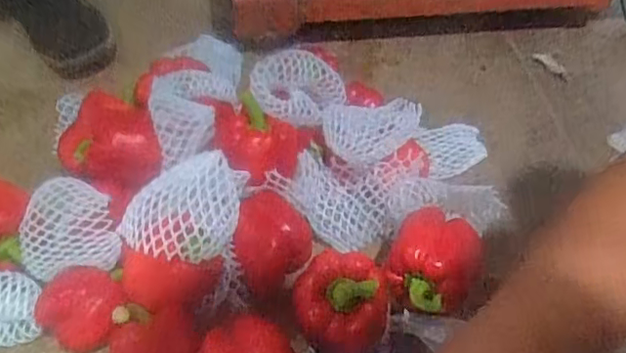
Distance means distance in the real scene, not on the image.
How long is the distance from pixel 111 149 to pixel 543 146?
559mm

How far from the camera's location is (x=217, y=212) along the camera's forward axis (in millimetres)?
528

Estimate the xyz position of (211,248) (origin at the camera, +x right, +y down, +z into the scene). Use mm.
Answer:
(-94, 67, 536)

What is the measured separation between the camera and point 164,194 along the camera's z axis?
0.527 m

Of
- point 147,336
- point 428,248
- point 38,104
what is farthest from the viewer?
point 38,104

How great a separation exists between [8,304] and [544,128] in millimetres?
685

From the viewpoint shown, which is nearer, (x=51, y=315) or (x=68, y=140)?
(x=51, y=315)

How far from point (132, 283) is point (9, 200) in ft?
0.516

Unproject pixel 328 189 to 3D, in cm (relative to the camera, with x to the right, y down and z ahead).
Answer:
(1.8, 1.4, 65.7)

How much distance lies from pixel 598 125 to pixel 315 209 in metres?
0.449

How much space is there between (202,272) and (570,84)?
24.22 inches

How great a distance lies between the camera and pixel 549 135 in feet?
2.634

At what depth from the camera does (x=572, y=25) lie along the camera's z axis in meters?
0.932

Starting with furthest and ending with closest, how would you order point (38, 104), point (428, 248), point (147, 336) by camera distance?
point (38, 104) > point (428, 248) > point (147, 336)

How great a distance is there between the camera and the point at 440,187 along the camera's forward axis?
64.5 centimetres

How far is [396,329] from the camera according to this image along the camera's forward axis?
0.601 meters

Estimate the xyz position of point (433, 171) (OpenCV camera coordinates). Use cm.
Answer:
(15.3, -0.6, 74.1)

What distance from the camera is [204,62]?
29.36 inches

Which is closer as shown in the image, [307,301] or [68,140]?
[307,301]

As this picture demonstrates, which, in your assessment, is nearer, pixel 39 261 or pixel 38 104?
pixel 39 261

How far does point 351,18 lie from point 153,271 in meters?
0.483

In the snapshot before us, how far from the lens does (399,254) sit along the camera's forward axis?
0.592 meters

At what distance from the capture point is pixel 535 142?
0.792m
